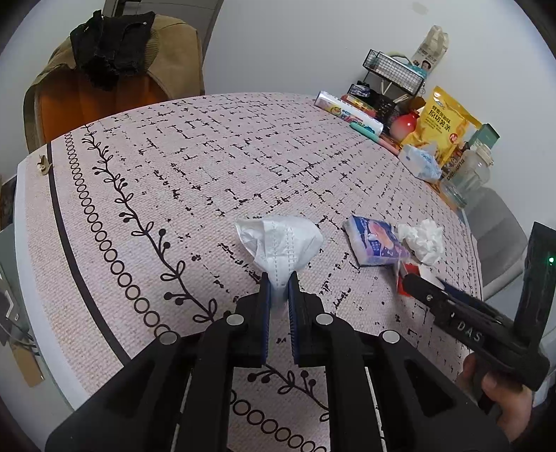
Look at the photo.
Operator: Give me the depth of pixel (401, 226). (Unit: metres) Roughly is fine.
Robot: roughly 0.24 metres
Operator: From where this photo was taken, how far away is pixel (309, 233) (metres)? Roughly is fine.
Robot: roughly 0.13 metres
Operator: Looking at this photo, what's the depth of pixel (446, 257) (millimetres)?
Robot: roughly 290 millimetres
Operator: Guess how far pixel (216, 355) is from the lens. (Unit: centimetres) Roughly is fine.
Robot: roughly 6 centimetres
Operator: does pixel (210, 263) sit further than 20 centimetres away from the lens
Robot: nope
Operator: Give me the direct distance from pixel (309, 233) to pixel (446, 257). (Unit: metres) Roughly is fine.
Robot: roughly 0.32 metres
